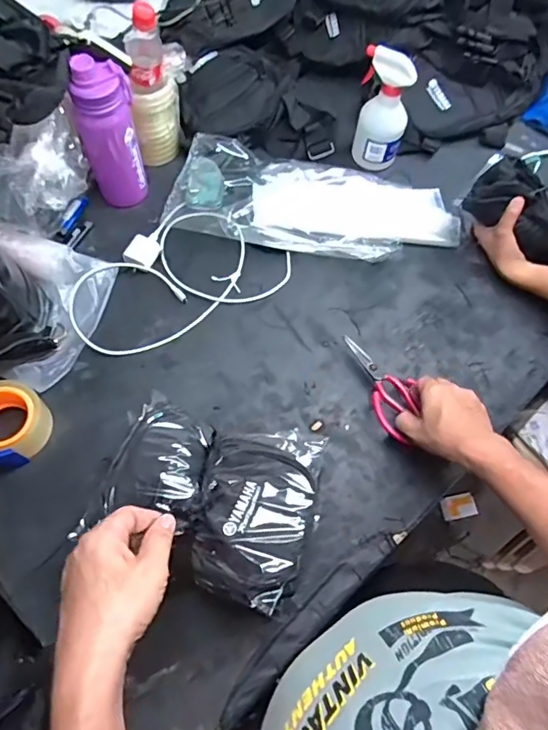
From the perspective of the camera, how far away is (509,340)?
30.47 inches

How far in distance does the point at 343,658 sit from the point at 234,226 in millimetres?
634

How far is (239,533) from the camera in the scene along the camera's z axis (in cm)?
53.2

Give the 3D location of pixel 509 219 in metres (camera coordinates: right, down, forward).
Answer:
(0.352, -0.218, 0.753)

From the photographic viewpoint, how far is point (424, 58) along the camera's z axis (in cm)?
90.6

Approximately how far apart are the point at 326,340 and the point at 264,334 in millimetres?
94

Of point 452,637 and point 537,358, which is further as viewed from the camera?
point 537,358

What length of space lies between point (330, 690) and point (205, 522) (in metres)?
0.24

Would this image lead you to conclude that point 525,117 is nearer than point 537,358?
No

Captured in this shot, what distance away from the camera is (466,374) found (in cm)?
75.0

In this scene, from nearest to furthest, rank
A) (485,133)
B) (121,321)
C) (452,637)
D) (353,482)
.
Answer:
(452,637) → (353,482) → (121,321) → (485,133)

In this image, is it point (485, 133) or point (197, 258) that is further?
point (485, 133)

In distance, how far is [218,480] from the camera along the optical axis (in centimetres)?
55.6

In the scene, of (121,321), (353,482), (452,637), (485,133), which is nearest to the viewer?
(452,637)

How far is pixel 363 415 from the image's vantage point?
727 millimetres

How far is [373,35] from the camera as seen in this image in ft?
2.99

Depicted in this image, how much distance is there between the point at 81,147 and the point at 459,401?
635mm

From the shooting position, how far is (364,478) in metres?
0.68

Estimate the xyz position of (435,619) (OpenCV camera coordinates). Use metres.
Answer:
(0.112, 0.176, 0.347)

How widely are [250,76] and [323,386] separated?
22.91 inches

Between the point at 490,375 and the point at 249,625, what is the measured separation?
1.588 feet

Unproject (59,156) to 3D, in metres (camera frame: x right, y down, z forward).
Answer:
(-0.289, -0.281, 0.678)

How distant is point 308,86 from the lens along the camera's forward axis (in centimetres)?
92.6
